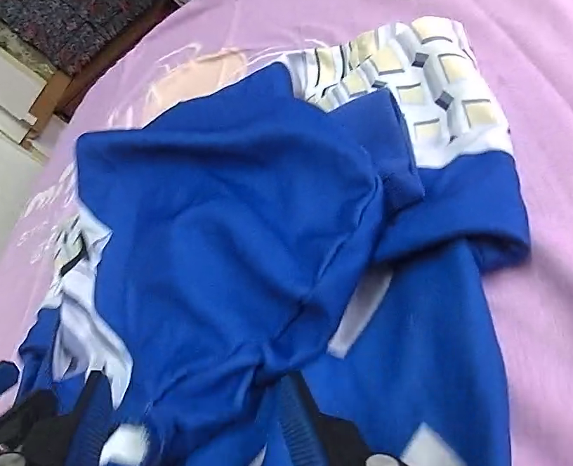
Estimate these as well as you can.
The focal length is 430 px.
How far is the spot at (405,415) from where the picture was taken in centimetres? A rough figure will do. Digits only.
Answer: 13
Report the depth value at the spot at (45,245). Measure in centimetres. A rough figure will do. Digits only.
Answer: 44
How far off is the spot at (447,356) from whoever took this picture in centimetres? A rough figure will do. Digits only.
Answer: 13
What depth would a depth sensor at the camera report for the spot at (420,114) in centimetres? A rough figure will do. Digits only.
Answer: 20
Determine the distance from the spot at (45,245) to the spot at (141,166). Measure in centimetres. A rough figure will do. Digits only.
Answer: 26
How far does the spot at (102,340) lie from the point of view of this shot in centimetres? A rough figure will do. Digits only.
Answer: 24
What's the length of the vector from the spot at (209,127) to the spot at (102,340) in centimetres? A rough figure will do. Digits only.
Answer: 14
